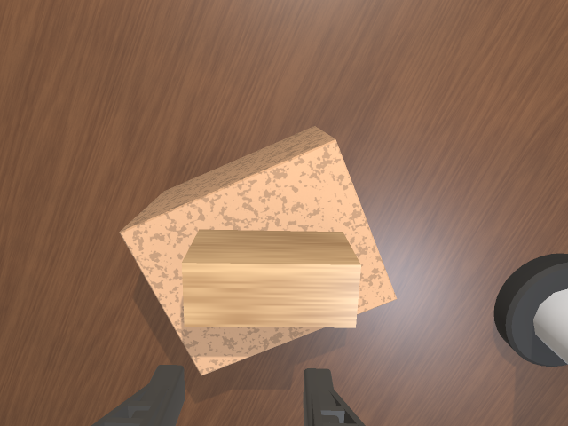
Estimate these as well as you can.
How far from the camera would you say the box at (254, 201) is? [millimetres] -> Around 201 millimetres.
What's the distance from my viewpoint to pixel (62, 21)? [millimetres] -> Around 260 millimetres.
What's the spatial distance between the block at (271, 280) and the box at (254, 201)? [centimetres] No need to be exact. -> Around 5 centimetres.
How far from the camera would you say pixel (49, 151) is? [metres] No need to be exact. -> Around 0.28 metres.
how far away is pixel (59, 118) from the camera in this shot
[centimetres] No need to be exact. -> Around 28 centimetres.
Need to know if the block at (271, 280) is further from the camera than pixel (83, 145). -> Nope.
